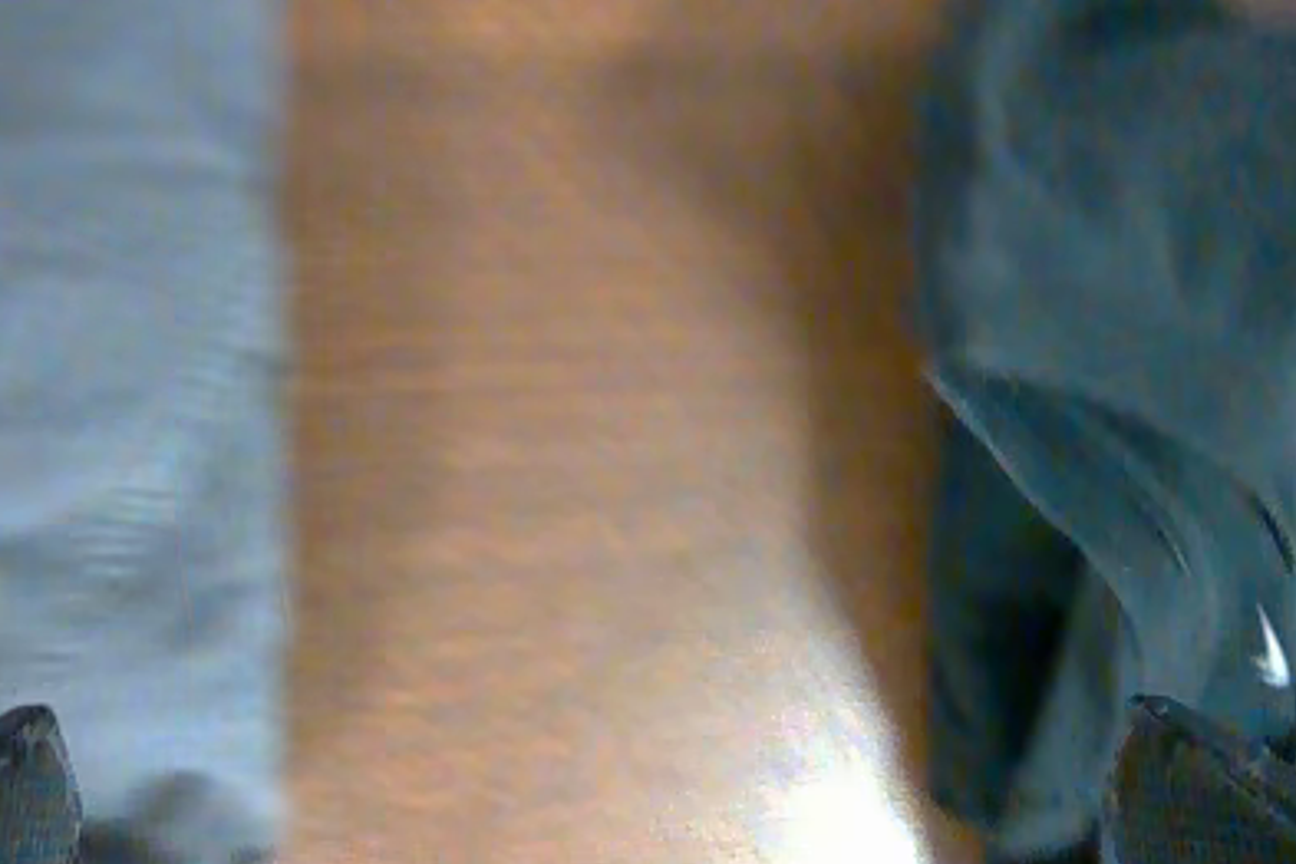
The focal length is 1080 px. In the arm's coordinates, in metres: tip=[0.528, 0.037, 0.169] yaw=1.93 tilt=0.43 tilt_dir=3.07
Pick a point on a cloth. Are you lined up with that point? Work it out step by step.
Cloth: at (1291, 245)
Going straight down, the gripper lands at: (459, 468)
Error right in the image ≈ 0.175 m
Error up in the image ≈ 0.056 m
Image right, in the arm's axes = (cos(yaw), sin(yaw)) = (cos(1.93), sin(1.93)) = (-0.352, 0.936)
Image up, in the arm's axes = (-sin(yaw), cos(yaw)) = (-0.936, -0.352)
Move = error right × image right + error up × image up = 0.175 × (-0.352, 0.936) + 0.056 × (-0.936, -0.352) = (-0.114, 0.144) m
Target = tip + move = (0.528, 0.037) + (-0.114, 0.144) = (0.414, 0.181) m
Length of the move = √((-0.114)² + 0.144²) = 0.184 m
Lined up (within 0.02 m)? 0.184 ≥ 0.02, so no
